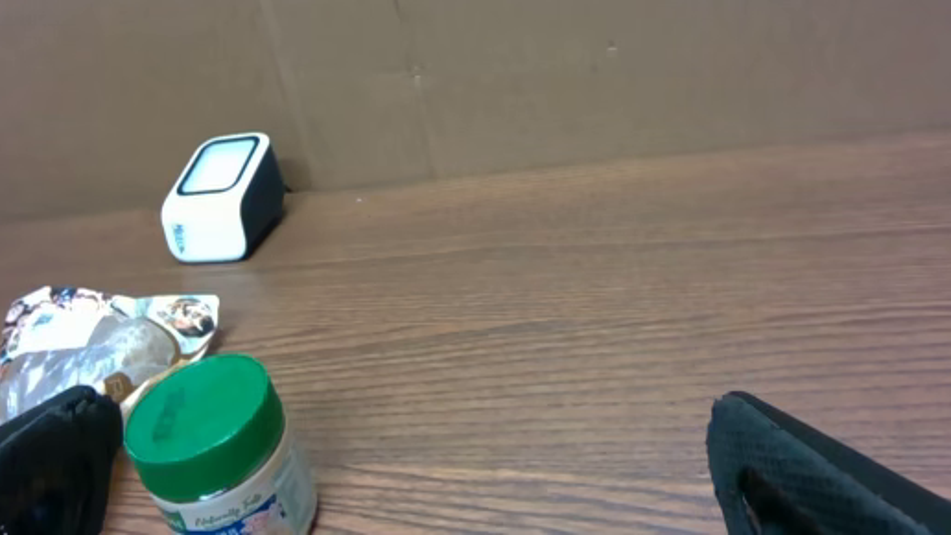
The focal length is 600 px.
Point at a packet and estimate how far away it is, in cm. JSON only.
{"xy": [87, 338], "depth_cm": 40.0}
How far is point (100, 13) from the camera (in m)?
0.670
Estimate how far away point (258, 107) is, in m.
0.675
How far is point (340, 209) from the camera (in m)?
0.639
